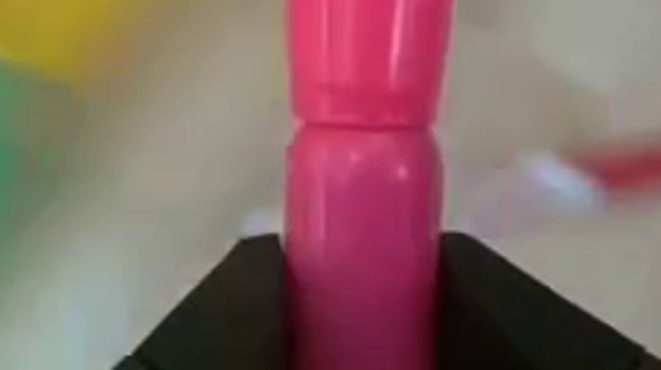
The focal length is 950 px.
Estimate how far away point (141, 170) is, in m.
0.284
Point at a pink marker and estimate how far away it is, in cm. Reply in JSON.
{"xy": [365, 211], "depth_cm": 9.2}
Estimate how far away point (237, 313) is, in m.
0.082
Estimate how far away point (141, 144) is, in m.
0.287
